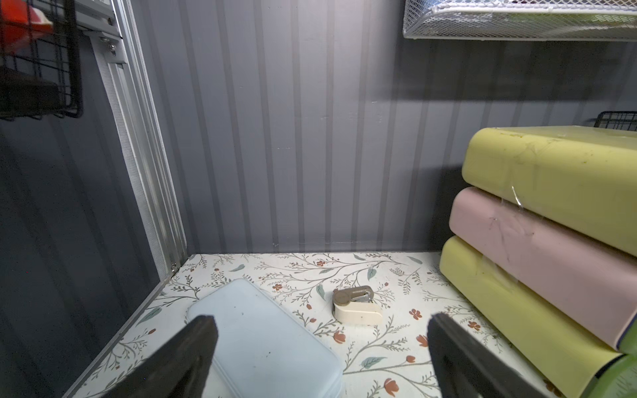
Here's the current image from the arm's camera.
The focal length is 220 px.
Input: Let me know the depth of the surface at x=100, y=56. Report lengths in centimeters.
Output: 32.8 centimeters
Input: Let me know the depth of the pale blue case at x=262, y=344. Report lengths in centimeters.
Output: 24.8 centimeters
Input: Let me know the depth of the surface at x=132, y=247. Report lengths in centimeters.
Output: 37.9 centimeters
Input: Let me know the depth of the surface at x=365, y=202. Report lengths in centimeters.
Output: 45.9 centimeters
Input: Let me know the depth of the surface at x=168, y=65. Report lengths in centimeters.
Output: 37.1 centimeters
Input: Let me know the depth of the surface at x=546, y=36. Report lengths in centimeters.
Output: 31.8 centimeters
